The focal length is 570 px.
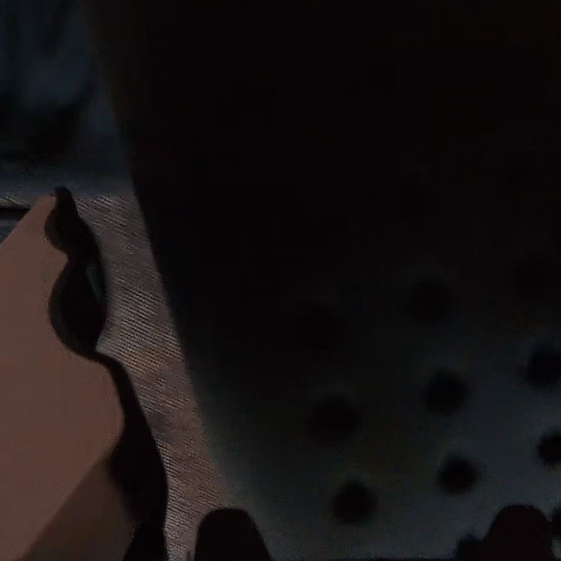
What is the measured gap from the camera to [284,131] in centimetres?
11.0

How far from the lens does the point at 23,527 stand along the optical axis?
2.75 inches

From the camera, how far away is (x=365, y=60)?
0.337ft

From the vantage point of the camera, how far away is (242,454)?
0.139 m

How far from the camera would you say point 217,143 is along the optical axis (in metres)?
0.113

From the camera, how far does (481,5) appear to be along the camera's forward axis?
97mm

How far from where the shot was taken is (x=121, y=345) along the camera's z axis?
1.903 feet

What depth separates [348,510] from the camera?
5.55 inches
